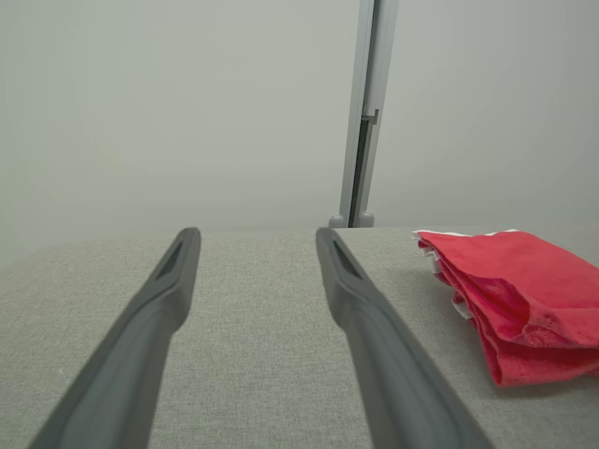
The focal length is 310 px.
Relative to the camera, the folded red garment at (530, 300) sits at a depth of 22cm.
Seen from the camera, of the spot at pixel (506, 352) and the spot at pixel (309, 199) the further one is the spot at pixel (309, 199).
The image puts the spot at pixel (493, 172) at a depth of 85cm.
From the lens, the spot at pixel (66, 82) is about 59cm away.
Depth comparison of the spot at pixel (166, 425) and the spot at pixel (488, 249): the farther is the spot at pixel (488, 249).
